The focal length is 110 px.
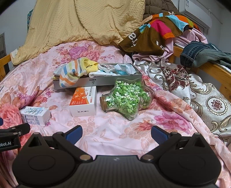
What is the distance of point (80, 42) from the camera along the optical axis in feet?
2.27

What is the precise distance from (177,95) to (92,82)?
1.012ft

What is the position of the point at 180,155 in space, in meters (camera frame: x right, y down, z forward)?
(0.039, 0.034, 0.052)

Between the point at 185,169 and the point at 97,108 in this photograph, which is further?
the point at 97,108

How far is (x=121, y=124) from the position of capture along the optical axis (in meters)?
0.30

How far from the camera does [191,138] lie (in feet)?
0.23

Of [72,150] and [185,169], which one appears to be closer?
[185,169]

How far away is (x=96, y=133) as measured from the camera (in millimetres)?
247

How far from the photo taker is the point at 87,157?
0.182 ft

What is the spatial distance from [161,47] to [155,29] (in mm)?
133

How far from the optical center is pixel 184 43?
47.9 centimetres

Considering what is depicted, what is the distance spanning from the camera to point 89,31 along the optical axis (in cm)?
69.8

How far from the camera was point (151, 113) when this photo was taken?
0.33 meters

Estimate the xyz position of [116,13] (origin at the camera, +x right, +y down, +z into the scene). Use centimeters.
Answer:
(-0.5, -82.4, 76.3)

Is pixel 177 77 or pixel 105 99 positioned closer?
pixel 105 99

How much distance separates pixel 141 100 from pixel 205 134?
23.3 centimetres

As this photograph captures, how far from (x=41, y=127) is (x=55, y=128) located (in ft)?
0.14
